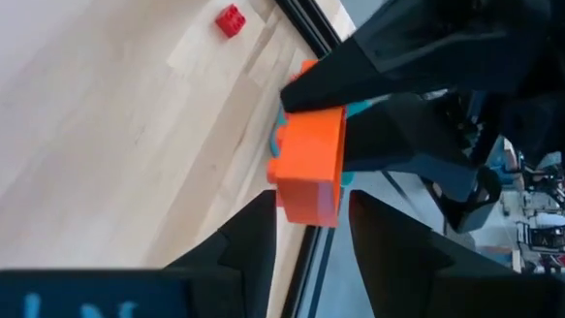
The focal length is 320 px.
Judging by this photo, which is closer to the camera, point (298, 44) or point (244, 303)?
point (244, 303)

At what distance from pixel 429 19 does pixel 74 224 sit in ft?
1.056

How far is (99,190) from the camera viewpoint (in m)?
0.306

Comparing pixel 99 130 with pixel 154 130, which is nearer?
pixel 99 130

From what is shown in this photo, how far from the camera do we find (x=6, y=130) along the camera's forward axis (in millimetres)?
257

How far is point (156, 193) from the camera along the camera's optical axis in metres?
0.350

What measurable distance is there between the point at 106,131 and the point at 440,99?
303 millimetres

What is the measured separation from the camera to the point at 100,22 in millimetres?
322

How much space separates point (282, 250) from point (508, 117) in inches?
16.00

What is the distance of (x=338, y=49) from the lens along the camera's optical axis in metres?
0.122

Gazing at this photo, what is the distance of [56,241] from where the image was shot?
0.275 meters

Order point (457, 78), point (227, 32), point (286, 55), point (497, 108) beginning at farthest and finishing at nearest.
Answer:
point (286, 55), point (227, 32), point (497, 108), point (457, 78)

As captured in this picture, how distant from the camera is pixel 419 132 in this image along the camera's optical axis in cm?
15.0

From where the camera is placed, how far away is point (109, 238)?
308 millimetres

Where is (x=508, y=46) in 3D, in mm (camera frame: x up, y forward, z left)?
(35, 98, -70)

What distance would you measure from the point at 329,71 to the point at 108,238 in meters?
0.291

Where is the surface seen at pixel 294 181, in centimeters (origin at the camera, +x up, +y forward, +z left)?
(-0.8, 10.6, -0.4)

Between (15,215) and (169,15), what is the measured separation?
0.897ft

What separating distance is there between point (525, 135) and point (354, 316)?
227.3 cm

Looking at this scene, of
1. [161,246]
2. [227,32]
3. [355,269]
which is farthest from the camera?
[355,269]

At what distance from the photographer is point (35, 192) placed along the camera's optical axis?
26.7 cm

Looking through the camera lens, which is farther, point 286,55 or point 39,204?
point 286,55

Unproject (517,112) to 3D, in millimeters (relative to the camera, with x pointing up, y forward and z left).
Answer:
(19, 133, -99)
